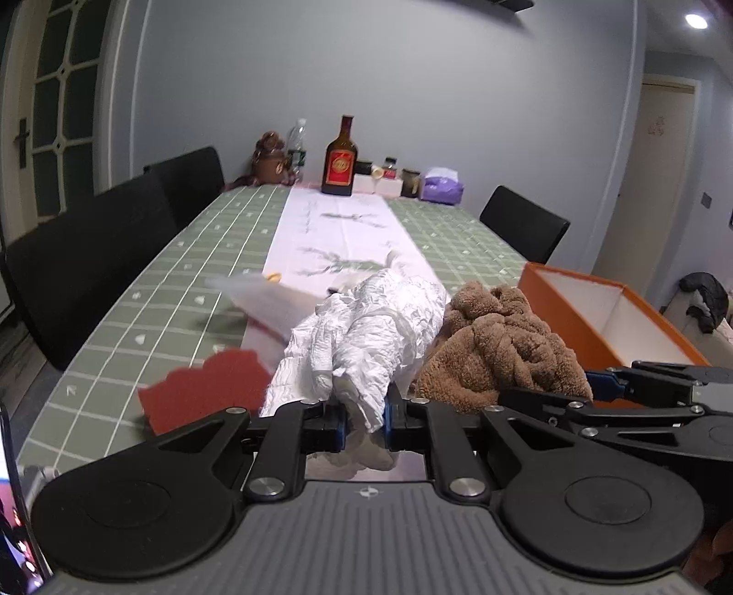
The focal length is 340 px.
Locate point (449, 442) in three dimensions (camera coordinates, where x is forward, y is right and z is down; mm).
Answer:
(78, 20, 34)

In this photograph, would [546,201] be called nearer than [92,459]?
No

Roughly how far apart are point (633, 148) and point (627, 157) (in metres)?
1.40

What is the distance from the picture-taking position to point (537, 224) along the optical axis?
842mm

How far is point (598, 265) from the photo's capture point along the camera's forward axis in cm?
250.5

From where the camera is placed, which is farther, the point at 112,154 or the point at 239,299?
the point at 112,154

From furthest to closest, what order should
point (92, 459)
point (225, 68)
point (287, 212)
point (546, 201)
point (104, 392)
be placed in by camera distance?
point (546, 201), point (225, 68), point (287, 212), point (104, 392), point (92, 459)

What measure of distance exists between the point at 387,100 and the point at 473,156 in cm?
38.6

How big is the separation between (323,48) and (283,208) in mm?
623

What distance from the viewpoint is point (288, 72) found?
3.033 feet

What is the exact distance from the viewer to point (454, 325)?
224 millimetres

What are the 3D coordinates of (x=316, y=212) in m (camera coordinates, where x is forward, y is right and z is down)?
(0.827, -0.129, -0.232)

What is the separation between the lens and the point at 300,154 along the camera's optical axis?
3.451 feet

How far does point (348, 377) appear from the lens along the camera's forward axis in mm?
124

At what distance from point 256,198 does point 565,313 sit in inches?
31.97

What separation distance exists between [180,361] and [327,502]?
0.32 m

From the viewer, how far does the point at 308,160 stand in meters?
1.10

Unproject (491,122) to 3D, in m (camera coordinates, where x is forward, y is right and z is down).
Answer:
(1.101, 0.465, -0.693)

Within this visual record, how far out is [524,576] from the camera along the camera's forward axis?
0.115 feet

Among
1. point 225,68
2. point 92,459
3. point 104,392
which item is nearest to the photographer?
point 92,459

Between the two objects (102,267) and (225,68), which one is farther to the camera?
(225,68)

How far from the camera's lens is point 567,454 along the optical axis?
6.4 cm

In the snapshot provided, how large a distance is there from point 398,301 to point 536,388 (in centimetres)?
8.9
